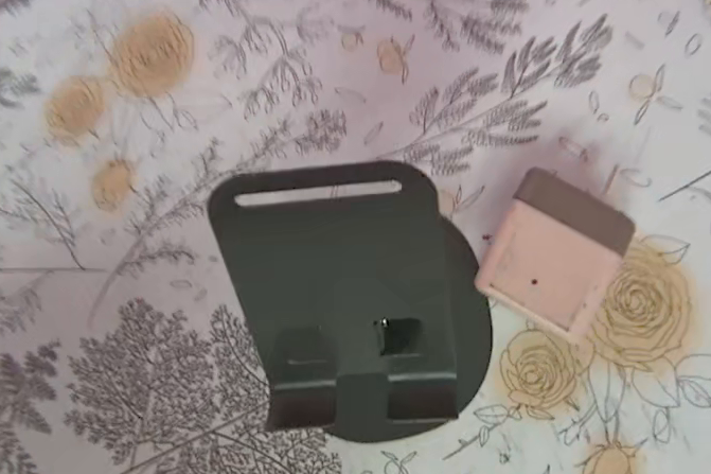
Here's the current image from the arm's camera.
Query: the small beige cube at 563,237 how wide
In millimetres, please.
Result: For the small beige cube at 563,237, the width is 39 mm.
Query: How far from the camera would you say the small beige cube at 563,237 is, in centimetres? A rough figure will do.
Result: Seen from the camera, the small beige cube at 563,237 lies at a depth of 24 cm.
